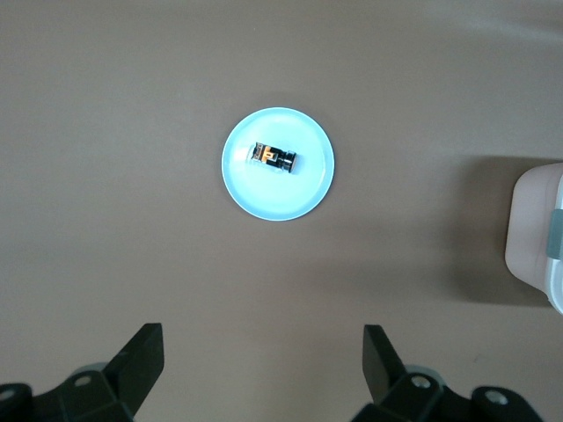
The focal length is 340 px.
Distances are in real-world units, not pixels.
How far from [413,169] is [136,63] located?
1.639 ft

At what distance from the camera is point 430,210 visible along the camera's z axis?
1.920 feet

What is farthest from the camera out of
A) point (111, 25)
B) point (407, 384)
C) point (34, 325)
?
point (34, 325)

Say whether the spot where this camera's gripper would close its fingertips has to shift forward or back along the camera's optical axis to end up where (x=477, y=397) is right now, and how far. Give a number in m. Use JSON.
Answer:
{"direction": "back", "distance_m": 0.067}

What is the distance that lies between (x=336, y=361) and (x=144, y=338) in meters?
0.548

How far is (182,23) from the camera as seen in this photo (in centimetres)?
56.0

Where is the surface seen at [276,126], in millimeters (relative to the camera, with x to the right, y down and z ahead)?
(-13, -148, 568)

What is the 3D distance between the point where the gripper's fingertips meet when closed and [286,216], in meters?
0.417

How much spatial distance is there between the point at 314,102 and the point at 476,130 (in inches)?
10.92

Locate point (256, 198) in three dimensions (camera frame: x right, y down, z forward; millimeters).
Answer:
(-47, -28, 581)

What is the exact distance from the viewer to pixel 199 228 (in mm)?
593

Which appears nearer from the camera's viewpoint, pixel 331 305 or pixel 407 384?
pixel 407 384

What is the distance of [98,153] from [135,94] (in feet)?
0.392

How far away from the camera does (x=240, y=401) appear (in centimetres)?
62.5

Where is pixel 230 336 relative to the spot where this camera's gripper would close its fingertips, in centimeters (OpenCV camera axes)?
(-8.6, 15.7, 44.8)

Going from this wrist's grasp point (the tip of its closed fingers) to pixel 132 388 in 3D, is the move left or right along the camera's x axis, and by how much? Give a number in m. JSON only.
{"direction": "left", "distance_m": 0.044}

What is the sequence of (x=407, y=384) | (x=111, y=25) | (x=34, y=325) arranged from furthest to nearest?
(x=34, y=325)
(x=111, y=25)
(x=407, y=384)

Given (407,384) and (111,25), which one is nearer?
(407,384)

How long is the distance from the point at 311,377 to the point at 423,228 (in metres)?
0.335

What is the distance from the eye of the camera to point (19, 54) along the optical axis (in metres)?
0.568

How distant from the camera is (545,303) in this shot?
59.9 centimetres

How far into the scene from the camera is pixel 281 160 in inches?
21.35

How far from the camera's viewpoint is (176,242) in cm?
59.6

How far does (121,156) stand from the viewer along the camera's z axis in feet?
1.911

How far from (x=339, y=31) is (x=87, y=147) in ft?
1.539

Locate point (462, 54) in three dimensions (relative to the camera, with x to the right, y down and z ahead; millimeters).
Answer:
(294, -265, 559)
